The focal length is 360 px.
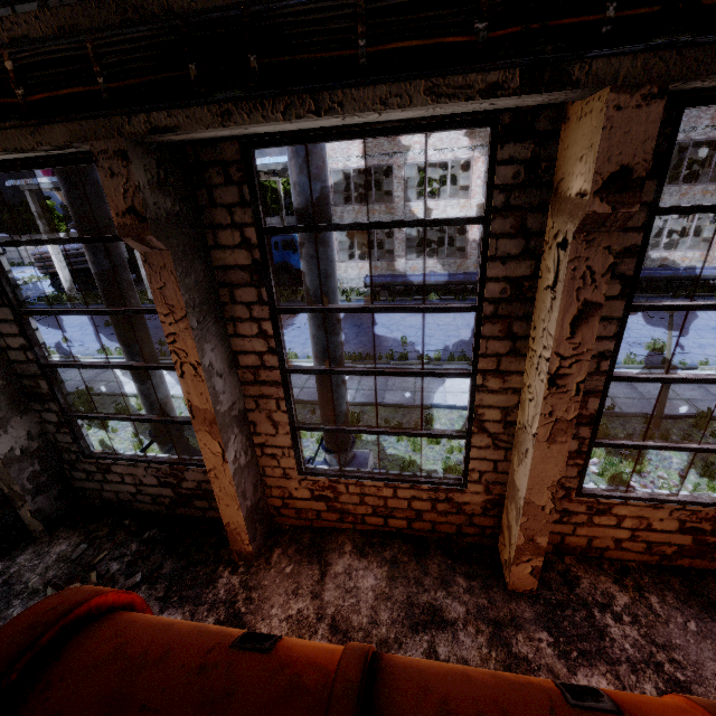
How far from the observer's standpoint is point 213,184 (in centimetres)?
445

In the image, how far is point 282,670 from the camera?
3186mm

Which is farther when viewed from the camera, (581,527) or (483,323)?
(581,527)

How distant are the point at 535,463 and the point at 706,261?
25.1 meters

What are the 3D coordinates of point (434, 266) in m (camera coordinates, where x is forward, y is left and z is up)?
(23.31, -4.99, 5.94)

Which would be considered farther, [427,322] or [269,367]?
[427,322]

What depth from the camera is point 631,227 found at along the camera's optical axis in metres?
3.91

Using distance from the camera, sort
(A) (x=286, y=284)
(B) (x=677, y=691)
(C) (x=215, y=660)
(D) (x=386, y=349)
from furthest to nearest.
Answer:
(A) (x=286, y=284)
(D) (x=386, y=349)
(B) (x=677, y=691)
(C) (x=215, y=660)

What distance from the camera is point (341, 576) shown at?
589 cm

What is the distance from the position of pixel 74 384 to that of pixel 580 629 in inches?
685

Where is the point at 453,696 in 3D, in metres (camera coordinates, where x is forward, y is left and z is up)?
(2.97, -0.79, -2.81)

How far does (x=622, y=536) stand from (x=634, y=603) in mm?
905

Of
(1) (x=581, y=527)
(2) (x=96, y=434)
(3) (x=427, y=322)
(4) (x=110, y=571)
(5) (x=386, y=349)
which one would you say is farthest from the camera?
(3) (x=427, y=322)

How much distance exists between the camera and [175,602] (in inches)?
230

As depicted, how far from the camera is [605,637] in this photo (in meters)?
4.95

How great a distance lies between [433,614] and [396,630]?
59 cm

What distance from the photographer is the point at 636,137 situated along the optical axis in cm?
279

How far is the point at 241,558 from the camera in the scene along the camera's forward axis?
6367mm

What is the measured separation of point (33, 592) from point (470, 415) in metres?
7.95

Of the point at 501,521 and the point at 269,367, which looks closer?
the point at 269,367

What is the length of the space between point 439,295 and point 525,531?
732 inches

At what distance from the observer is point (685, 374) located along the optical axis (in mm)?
4602

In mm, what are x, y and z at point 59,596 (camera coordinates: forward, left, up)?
(3852, 3208, -2570)
